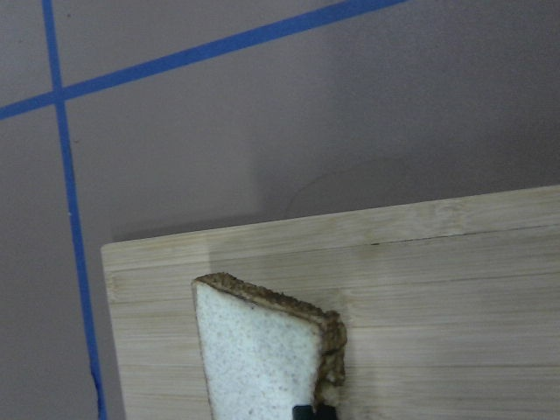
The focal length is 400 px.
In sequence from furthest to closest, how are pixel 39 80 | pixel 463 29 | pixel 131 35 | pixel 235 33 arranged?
pixel 39 80 > pixel 131 35 > pixel 235 33 > pixel 463 29

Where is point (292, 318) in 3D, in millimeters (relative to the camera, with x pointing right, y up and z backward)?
(5, -49, -180)

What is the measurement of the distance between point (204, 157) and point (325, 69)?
99mm

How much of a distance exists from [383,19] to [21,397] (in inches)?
16.32

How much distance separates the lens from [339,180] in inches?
9.73

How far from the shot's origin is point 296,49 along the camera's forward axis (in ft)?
0.830

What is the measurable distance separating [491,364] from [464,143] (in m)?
0.117

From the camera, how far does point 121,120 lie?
301 millimetres

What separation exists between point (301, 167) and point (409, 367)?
0.130 metres

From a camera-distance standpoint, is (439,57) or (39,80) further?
(39,80)

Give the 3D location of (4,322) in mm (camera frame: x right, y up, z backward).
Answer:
(-244, -100, -355)

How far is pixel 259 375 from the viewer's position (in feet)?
0.624

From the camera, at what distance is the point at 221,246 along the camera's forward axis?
10.09 inches

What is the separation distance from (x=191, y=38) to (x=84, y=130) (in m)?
0.112

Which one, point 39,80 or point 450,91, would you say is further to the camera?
point 39,80

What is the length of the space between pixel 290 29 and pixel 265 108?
0.051 metres

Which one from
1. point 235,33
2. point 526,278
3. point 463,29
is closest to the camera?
point 526,278

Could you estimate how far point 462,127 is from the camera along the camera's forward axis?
223mm

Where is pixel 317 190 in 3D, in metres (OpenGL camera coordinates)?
(0.022, 0.011, -0.252)

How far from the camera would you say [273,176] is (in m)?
0.262

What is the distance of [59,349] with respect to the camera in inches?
13.15

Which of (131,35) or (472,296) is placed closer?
(472,296)

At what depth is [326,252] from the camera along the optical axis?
0.232m
